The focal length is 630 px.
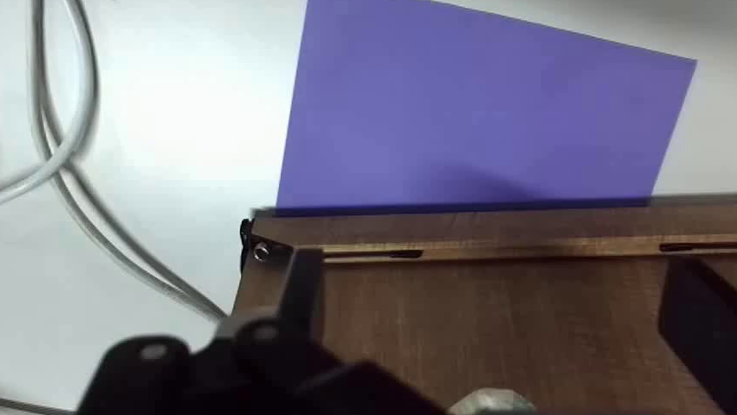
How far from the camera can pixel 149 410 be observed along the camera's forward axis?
9.4 cm

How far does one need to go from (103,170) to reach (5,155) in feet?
0.23

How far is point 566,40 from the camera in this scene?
1.345 ft

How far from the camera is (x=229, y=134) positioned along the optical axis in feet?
1.45

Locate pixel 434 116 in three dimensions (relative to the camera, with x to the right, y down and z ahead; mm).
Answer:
(45, -62, 431)

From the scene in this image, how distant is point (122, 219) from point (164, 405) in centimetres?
40.0

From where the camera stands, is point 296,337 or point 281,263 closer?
point 296,337

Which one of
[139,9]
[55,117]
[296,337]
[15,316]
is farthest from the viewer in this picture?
[15,316]

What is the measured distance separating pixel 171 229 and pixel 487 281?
9.14 inches

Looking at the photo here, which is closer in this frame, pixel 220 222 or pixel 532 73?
pixel 532 73

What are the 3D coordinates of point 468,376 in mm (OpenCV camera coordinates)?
(57, 96, 356)

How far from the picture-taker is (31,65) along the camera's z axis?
43.1cm

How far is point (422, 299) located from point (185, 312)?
0.20 metres

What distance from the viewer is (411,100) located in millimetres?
428

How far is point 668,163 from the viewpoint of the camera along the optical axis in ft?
1.42

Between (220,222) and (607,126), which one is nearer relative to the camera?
(607,126)

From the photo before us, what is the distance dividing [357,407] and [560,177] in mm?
381

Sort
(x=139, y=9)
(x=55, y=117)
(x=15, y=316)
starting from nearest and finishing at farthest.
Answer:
(x=139, y=9)
(x=55, y=117)
(x=15, y=316)

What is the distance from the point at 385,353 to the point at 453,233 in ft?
0.31

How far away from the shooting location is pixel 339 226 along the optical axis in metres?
0.43

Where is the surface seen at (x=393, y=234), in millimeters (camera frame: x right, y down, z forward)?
(17, 18, 420)

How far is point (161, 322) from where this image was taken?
492 millimetres

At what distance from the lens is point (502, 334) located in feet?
1.23
